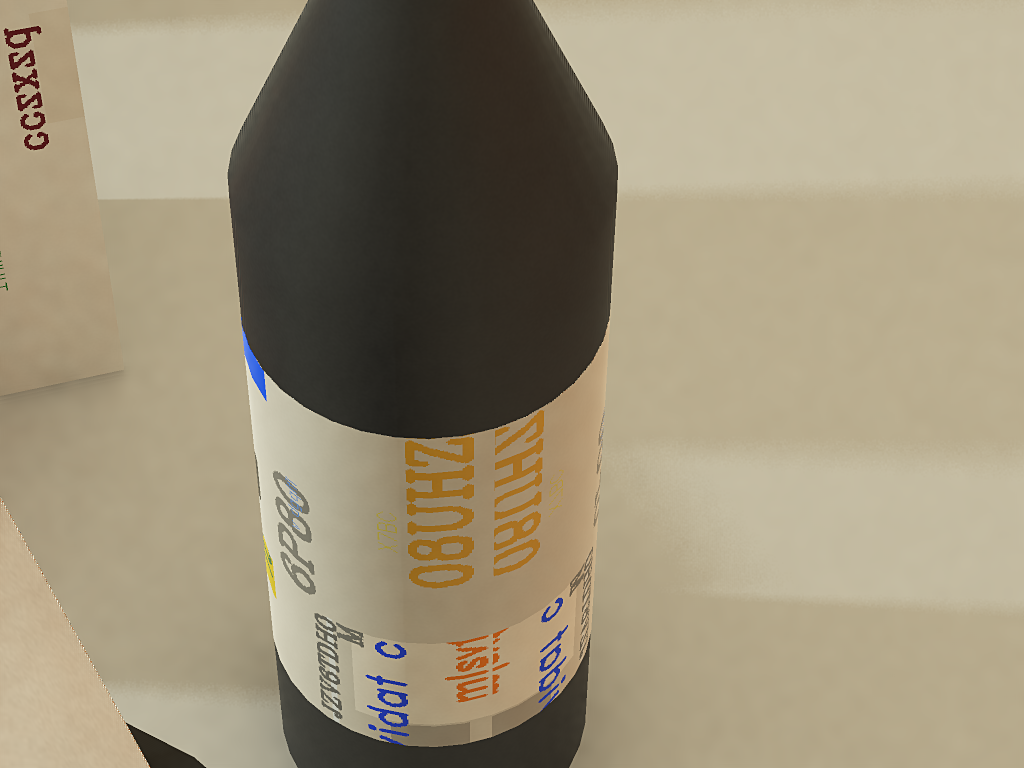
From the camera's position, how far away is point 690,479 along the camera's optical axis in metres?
0.684

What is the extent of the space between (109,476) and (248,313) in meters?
0.192

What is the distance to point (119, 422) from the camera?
69.5 centimetres

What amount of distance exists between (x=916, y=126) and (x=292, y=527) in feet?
1.019

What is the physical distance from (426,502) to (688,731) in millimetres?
148

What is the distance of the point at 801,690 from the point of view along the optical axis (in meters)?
0.640

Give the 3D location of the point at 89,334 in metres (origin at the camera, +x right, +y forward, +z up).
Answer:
(-0.115, 0.692, 0.013)

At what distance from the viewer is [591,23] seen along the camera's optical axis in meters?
0.805

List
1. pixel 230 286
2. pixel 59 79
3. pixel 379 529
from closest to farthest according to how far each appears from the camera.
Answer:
pixel 379 529
pixel 59 79
pixel 230 286

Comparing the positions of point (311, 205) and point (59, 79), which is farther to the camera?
point (59, 79)

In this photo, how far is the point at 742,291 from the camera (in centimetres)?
73.0

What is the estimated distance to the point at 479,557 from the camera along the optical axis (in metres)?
0.530

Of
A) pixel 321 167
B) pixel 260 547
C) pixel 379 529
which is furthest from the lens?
pixel 260 547

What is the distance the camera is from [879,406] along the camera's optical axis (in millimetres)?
702

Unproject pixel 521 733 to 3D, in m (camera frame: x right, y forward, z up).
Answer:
(0.002, 0.589, -0.081)

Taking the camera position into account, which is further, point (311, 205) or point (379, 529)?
point (379, 529)

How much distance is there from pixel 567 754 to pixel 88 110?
27.4 cm

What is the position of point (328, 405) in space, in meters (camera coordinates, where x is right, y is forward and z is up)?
(-0.036, 0.497, -0.004)

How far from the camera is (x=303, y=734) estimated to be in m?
0.605

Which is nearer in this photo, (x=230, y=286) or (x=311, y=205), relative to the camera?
(x=311, y=205)

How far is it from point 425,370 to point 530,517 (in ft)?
0.191

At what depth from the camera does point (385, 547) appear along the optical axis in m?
0.526

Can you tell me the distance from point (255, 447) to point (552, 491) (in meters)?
0.066
